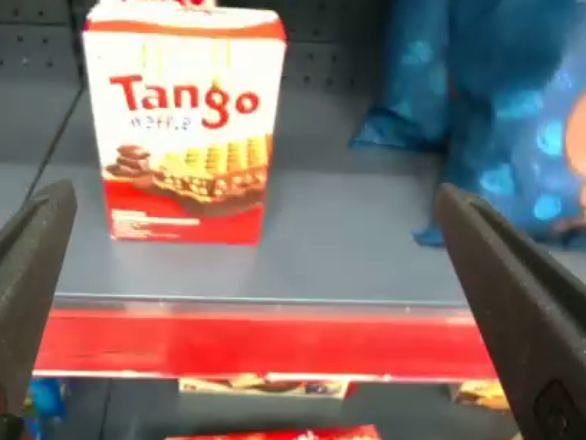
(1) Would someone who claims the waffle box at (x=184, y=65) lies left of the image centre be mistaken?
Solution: No.
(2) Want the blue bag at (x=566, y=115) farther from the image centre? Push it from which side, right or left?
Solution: Left.
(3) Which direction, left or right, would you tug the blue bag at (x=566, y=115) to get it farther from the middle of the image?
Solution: Right.
